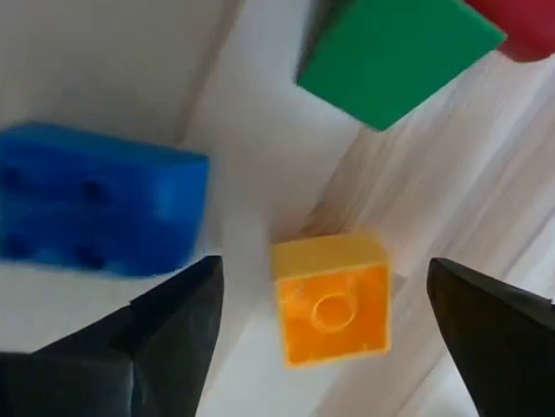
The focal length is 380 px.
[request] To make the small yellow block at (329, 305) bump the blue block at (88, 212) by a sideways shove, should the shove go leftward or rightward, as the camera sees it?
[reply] leftward
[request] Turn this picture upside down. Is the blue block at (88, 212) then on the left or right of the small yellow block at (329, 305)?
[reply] right
